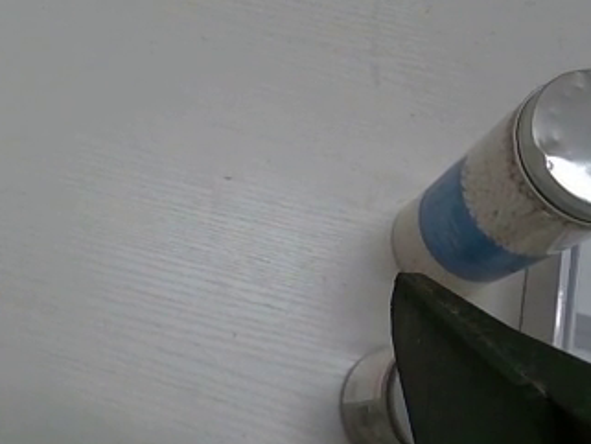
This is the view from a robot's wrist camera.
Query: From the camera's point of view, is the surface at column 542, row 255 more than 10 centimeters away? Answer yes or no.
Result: Yes
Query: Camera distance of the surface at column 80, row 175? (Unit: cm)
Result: 38.1 centimeters
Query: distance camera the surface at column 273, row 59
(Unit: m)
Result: 0.425 meters
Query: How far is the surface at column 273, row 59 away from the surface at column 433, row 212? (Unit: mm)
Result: 140 millimeters
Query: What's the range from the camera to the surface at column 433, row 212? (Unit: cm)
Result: 35.2 centimeters
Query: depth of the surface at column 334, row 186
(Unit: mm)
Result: 409 millimeters
